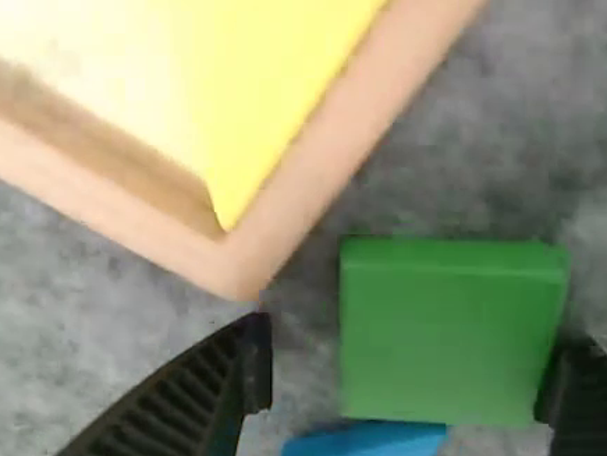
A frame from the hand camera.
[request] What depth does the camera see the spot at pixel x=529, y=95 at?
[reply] ~93 millimeters.
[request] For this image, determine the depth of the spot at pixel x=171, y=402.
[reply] ~100 millimeters.
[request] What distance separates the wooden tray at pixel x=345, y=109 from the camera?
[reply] ~87 millimeters.
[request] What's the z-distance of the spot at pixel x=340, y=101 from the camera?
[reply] ~87 millimeters.
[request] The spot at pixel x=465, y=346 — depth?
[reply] ~106 millimeters.
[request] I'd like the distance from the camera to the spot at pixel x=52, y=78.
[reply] ~94 millimeters.
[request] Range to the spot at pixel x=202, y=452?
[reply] ~90 millimeters.
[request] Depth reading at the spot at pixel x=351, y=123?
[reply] ~88 millimeters.
